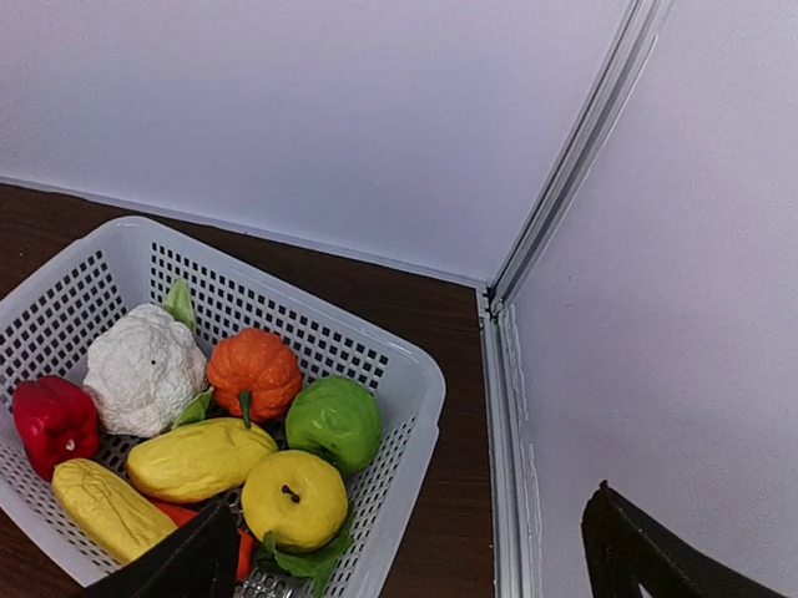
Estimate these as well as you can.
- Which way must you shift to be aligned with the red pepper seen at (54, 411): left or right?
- For the red pepper seen at (54, 411), it's left.
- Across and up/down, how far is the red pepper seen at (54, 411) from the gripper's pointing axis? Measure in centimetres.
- Move 25.0 centimetres left and 7.5 centimetres down.
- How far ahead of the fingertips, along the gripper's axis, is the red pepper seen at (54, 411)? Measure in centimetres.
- That'd be 10.5 centimetres.
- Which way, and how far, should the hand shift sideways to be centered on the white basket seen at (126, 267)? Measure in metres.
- From here, 0.273 metres left.
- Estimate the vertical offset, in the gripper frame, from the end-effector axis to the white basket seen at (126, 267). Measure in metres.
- You'd move 0.027 metres down.
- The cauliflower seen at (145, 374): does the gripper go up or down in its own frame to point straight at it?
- The gripper should go down.
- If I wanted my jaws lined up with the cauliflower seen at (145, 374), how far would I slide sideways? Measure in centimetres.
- It comes to 20.0 centimetres left.
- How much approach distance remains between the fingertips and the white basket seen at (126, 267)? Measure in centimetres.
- 26.8 centimetres or so.
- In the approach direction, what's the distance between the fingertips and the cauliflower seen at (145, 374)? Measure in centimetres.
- Roughly 16.7 centimetres ahead of the tips.
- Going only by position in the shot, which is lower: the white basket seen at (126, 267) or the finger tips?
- The finger tips are lower in the shot.
